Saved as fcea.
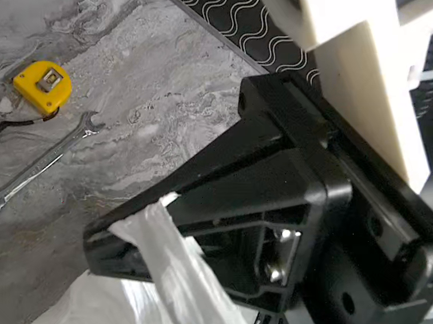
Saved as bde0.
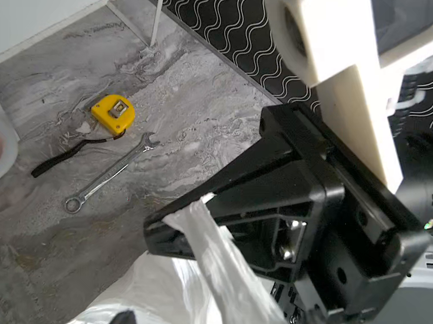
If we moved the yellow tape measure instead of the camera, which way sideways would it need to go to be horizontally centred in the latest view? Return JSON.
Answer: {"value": "right"}
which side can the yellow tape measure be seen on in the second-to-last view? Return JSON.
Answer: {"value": "left"}
